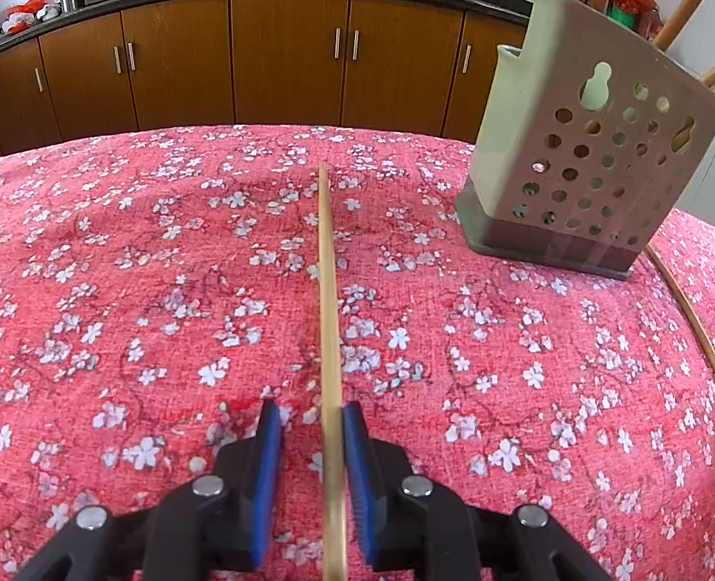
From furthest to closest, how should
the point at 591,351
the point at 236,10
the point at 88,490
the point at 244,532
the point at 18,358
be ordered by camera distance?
1. the point at 236,10
2. the point at 591,351
3. the point at 18,358
4. the point at 88,490
5. the point at 244,532

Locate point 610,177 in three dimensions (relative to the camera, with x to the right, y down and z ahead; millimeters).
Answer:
(135, -61, 165)

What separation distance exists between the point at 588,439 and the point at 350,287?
0.125 metres

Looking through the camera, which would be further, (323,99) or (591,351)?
(323,99)

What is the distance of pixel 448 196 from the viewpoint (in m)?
0.239

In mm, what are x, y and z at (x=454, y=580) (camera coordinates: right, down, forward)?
(18, 47, 49)

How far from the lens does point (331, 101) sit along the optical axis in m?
1.236

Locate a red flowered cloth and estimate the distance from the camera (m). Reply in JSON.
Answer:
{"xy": [32, 321], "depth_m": 0.130}

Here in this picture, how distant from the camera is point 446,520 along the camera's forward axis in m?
0.064

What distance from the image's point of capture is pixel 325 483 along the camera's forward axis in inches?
4.15

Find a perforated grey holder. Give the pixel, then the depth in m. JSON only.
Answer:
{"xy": [588, 164], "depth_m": 0.161}

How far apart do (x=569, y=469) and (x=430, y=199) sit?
17.2 centimetres

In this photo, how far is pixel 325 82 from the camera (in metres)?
1.178

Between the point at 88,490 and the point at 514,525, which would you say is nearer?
the point at 514,525

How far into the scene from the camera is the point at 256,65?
110.5 cm

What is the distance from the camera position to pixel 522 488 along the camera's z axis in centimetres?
11.5

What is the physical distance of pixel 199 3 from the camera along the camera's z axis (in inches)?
35.54

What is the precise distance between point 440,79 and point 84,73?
4.212 ft

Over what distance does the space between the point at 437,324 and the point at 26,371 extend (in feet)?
0.588
